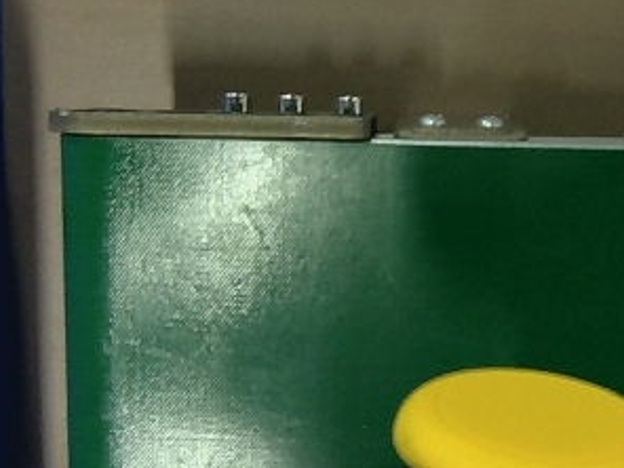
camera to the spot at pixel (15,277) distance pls approx. 33.5 cm
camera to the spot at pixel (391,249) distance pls approx. 24.7 cm
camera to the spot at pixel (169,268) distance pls approx. 25.6 cm
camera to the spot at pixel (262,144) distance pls approx. 24.6 cm
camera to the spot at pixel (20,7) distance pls approx. 31.9 cm
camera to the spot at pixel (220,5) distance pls approx. 31.0 cm
